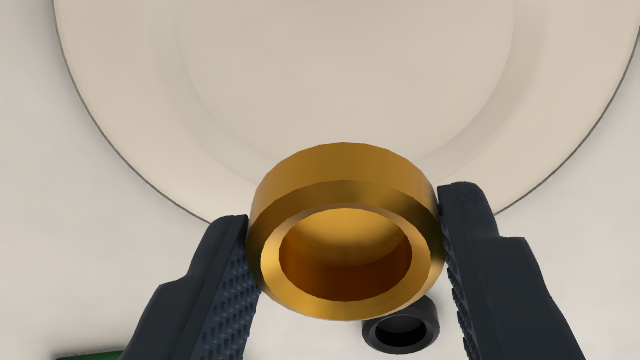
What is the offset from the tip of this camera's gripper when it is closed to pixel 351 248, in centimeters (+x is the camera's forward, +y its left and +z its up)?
(0.4, -0.1, -0.4)

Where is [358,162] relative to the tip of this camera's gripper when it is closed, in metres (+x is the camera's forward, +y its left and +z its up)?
(-0.020, -0.002, 0.018)

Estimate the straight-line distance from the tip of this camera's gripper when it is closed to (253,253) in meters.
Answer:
0.03

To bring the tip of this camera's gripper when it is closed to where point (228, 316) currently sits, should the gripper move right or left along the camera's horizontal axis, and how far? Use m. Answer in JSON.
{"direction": "left", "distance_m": 0.026}

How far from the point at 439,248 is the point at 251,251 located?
4.4 cm

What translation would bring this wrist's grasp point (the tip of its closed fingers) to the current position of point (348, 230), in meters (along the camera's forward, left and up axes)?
(0.000, 0.000, 0.001)

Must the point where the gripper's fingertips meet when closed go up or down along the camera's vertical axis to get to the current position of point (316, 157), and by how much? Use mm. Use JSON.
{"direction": "up", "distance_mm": 19}

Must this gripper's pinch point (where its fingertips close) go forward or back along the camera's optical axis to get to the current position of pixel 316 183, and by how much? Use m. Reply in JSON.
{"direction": "back", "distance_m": 0.025}

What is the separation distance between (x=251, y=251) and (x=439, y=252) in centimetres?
4.4

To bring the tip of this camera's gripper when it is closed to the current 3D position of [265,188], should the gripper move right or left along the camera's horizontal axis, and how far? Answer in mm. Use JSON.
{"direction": "left", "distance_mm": 20}

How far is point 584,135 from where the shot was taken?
273 mm

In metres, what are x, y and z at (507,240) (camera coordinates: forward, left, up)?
(0.114, -0.036, -0.012)

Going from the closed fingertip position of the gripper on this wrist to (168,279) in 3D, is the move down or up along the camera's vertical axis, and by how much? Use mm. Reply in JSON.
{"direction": "down", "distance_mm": 46}

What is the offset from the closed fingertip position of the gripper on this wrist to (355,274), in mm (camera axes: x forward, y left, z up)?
(6, -3, -12)

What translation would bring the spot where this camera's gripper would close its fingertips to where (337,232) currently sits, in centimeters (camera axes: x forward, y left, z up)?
(0.1, 0.2, 0.0)

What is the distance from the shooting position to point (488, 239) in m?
0.12

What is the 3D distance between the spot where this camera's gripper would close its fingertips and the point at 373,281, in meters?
0.01

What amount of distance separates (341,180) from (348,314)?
0.04 m

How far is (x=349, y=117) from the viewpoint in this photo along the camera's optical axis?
27.7 cm

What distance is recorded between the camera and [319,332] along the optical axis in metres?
0.39
